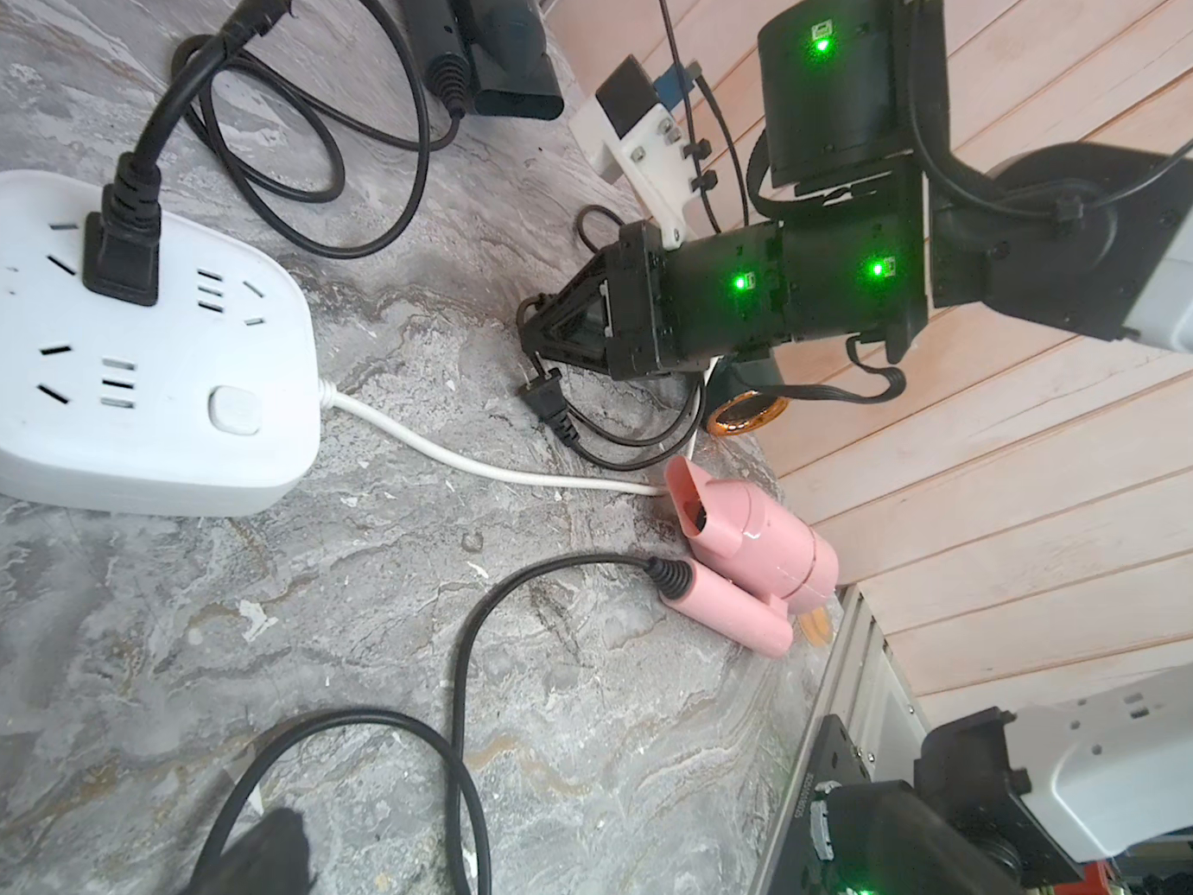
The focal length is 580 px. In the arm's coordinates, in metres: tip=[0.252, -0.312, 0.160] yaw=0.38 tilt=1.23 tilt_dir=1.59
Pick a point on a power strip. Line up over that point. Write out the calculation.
Power strip: at (103, 404)
Going straight down, the gripper lands at: (270, 877)
Gap right in the picture ≈ -0.090 m
Gap up in the picture ≈ 0.105 m
Picture right, in the arm's axes = (cos(yaw), sin(yaw)) = (cos(0.38), sin(0.38)) = (0.929, 0.371)
Picture up, in the arm's axes = (-sin(yaw), cos(yaw)) = (-0.371, 0.929)
Move = gap right * picture right + gap up * picture up = -0.090 * (0.929, 0.371) + 0.105 * (-0.371, 0.929) = (-0.123, 0.064) m
Goal = tip + move = (0.252, -0.312) + (-0.123, 0.064) = (0.129, -0.248) m
Distance to move = sqrt((-0.123)^2 + 0.064^2) = 0.139 m
Lined up before moving (within 0.02 m)? 0.139 >= 0.02, so no
